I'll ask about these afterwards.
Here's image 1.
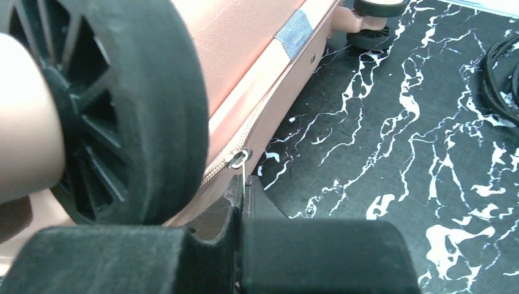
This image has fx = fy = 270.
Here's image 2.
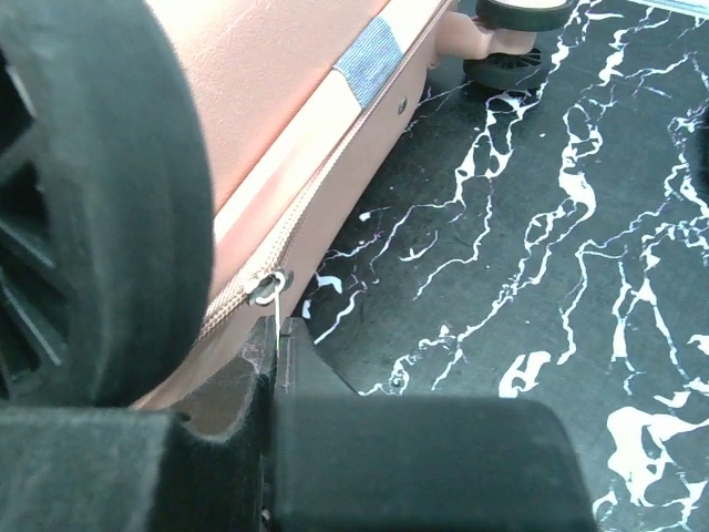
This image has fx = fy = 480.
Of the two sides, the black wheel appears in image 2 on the right.
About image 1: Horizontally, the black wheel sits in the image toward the right.
